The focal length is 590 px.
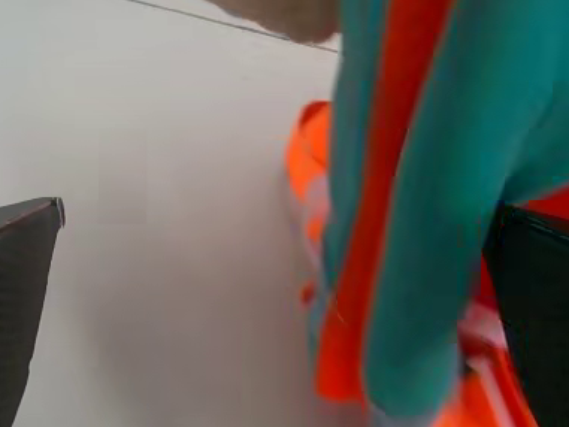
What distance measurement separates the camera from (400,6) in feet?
0.28

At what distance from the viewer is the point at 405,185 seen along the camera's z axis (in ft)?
0.29

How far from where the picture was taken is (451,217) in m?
0.09

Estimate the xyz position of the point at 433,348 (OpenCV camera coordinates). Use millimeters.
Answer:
(24, 22, 100)

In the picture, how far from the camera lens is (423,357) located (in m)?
0.10

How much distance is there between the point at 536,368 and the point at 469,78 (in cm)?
4.1

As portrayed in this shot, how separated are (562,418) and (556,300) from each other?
0.01 meters

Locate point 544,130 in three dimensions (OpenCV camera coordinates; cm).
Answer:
(3.5, -1.1, 8.3)

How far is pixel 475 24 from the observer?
0.07 metres

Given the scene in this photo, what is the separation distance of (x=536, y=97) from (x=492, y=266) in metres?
0.03

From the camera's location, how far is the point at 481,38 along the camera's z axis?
0.237ft

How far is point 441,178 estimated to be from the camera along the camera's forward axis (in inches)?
3.26

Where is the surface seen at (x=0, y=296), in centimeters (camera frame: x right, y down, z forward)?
(-3.6, 1.1, 7.3)

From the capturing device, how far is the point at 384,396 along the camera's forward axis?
10.6 centimetres

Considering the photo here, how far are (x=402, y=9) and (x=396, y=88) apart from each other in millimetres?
12

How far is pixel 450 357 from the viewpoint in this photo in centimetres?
10.3
